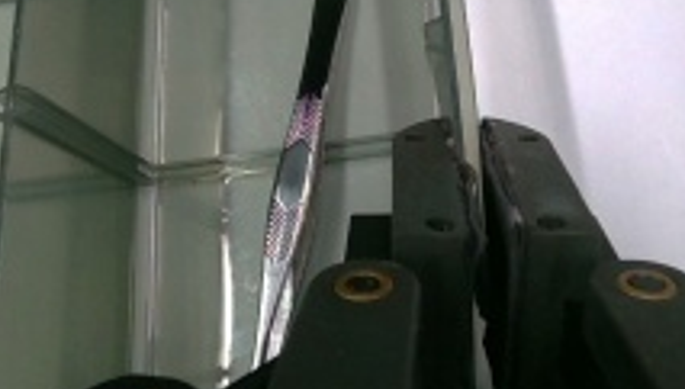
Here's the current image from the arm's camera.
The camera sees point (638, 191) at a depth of 4.8 in.
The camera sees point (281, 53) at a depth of 5.7 in.
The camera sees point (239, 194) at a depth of 5.5 in.
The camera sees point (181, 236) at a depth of 5.5 in.
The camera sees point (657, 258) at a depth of 4.6 in.
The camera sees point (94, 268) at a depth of 4.9 in.
